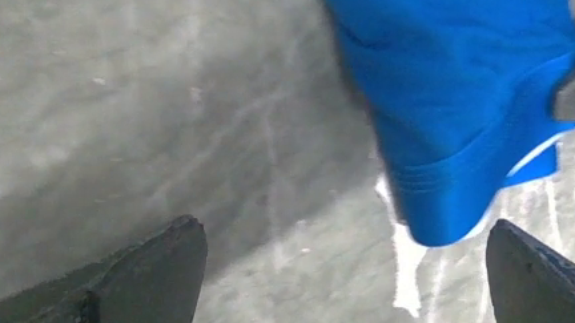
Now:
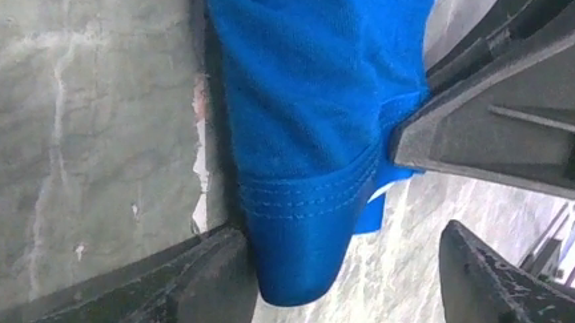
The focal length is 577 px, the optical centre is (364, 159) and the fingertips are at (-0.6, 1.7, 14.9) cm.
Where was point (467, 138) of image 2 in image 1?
out of view
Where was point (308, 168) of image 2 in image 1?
[424, 158]
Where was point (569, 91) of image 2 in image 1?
out of view
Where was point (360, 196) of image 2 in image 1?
[485, 164]
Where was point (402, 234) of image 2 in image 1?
out of view
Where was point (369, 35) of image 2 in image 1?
[477, 40]
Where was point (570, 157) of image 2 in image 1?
out of view
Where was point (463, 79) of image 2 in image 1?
out of view
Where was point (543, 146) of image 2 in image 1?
out of view
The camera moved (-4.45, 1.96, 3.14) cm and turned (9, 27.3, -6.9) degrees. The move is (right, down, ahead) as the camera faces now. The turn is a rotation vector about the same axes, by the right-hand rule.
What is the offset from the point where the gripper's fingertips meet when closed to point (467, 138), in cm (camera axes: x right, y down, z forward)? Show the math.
Match in image 1: out of view, so can't triangulate
Estimated depth ≈ 18.5 cm
Right of the camera = (x - centre x) · depth / focal length = (467 - 364) · 18.5 / 577 = 3.3 cm
Down from the camera = (y - centre y) · depth / focal length = (138 - 159) · 18.5 / 577 = -0.7 cm
Offset = (right, down, depth) - fingertips = (3.3, -0.7, 18.5) - (-0.6, 1.7, 14.9) = (3.9, -2.4, 3.6) cm
Between the fingers? no
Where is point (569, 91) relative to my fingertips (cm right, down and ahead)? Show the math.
Match in image 1: out of view, so can't triangulate
Estimated depth ≈ 19.1 cm
Right of the camera = (x - centre x) · depth / focal length = (569 - 364) · 19.1 / 577 = 6.8 cm
Down from the camera = (y - centre y) · depth / focal length = (91 - 159) · 19.1 / 577 = -2.3 cm
Offset = (right, down, depth) - fingertips = (6.8, -2.3, 19.1) - (-0.6, 1.7, 14.9) = (7.4, -4.0, 4.2) cm
Between the fingers? no
